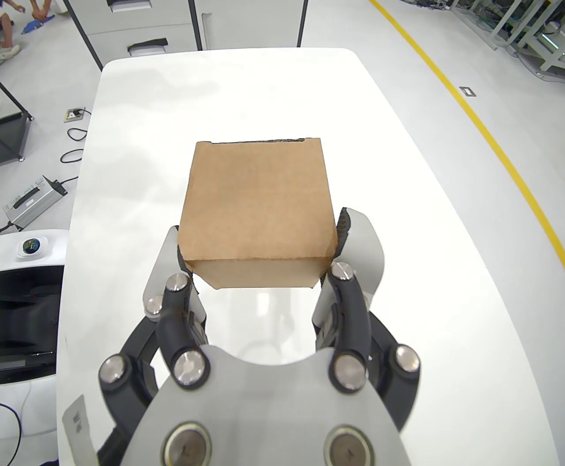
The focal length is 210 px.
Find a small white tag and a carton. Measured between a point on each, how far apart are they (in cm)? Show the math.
Small white tag: pixel (78, 417), depth ≈ 20.5 cm
Carton: pixel (257, 198), depth ≈ 11.2 cm
Gap across the image ≈ 29.8 cm
Depth gap = 20.5 - 11.2 = 9.3 cm
Distance = sqrt(gap across the image^2 + depth gap^2) = sqrt(29.8^2 + 9.3^2) = 31.2 cm
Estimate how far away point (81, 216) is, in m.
0.297
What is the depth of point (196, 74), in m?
0.441
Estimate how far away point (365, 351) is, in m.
0.061
